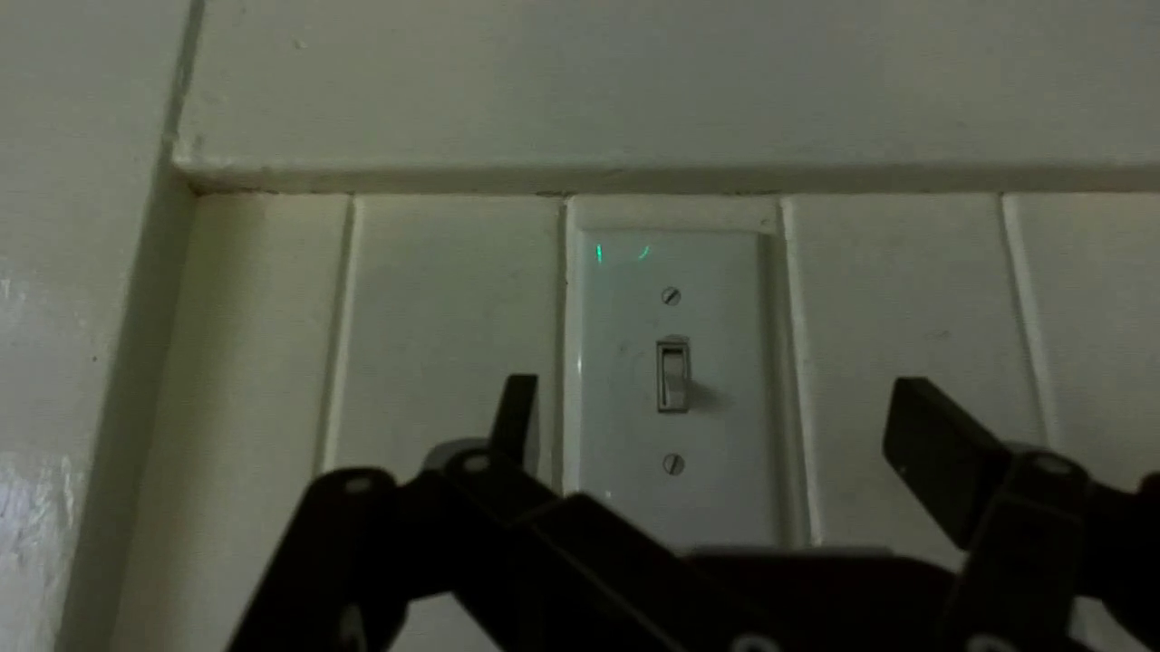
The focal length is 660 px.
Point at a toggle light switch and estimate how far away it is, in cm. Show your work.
Pixel: (672, 381)
Endpoints: (673, 338), (674, 412)
Apparent size = √((674 − 673)² + (412 − 338)²) = 74 px
Actual size ≈ 2.6 cm
Depth = focal length × actual size ÷ apparent size = 660 × 2.6 ÷ 74 = 23.2 cm
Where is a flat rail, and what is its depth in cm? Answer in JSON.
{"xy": [633, 81], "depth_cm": 25.4}
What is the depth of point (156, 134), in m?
0.25
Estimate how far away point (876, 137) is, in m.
0.24
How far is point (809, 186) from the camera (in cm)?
25.3
